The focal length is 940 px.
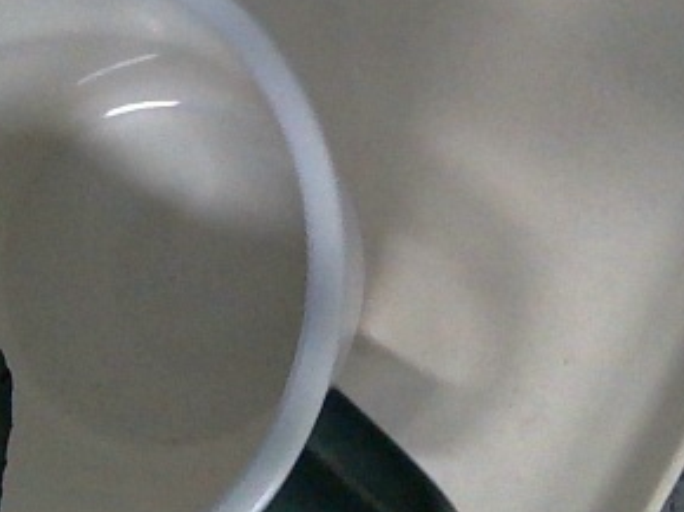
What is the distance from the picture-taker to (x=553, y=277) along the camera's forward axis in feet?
0.653

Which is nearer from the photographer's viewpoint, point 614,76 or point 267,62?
point 267,62

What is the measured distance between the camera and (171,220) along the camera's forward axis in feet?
0.683

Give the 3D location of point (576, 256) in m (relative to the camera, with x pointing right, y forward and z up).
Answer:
(0.049, 0.199, 0.000)

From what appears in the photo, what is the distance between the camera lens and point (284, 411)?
0.116 metres

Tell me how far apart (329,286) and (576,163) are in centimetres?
10.2

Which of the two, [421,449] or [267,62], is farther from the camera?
[421,449]

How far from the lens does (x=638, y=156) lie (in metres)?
0.199

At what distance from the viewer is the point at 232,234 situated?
20.6 cm

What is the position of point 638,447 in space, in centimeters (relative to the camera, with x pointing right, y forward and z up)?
(6.0, 19.4, -3.8)

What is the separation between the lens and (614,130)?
0.656 ft

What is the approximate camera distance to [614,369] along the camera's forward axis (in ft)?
0.644

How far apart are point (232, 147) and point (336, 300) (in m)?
0.100

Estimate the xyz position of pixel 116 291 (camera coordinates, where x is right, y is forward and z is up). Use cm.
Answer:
(-5.0, 20.8, -0.8)

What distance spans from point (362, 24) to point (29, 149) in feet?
0.259

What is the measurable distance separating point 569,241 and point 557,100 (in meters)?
0.031

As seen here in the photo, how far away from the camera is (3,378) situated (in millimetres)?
98

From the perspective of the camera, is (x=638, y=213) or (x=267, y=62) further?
(x=638, y=213)

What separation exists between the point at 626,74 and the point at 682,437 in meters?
0.076

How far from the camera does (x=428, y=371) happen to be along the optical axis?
20.0cm
